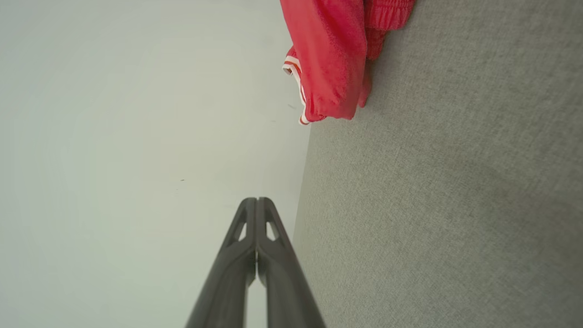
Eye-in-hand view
What's the spatial distance between the surface at 43,46 and the garment at pixel 333,44?
about 0.508m
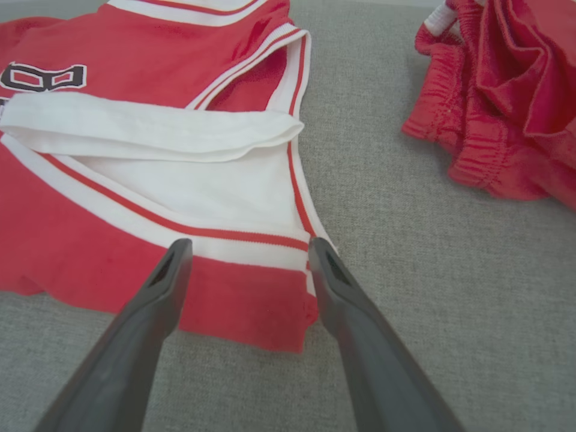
What's the spatial distance between the shorts at pixel 524,102 and the white-lined shoulder at pixel 212,197?
about 0.139m
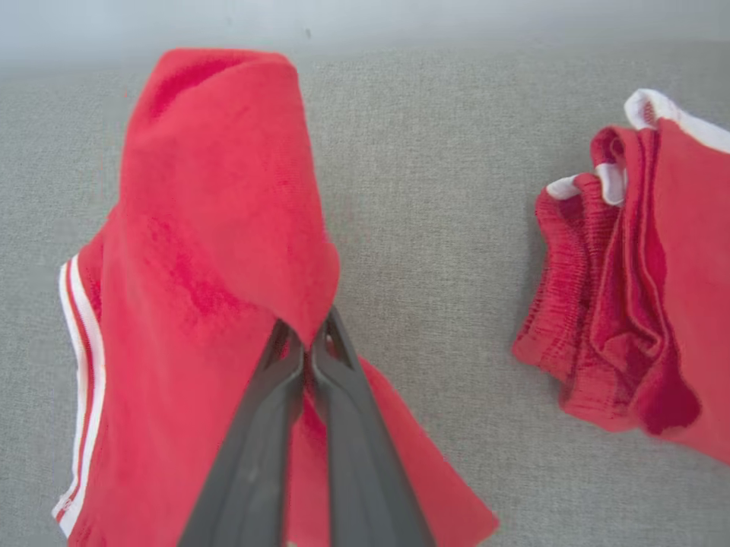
What's the spatial distance between the surface at 17,473 and the surface at 328,110?
about 0.302m
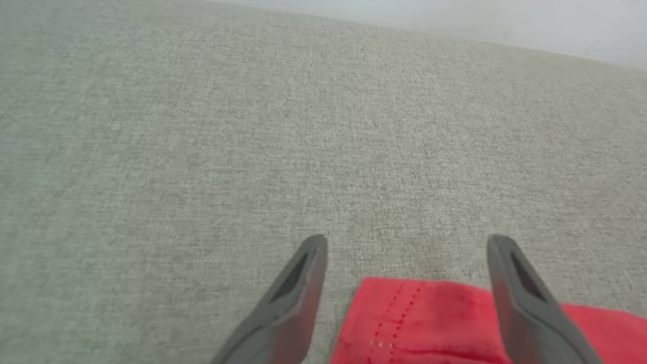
What's the spatial distance between the surface at 595,174 and the surface at 59,71?
about 0.220m
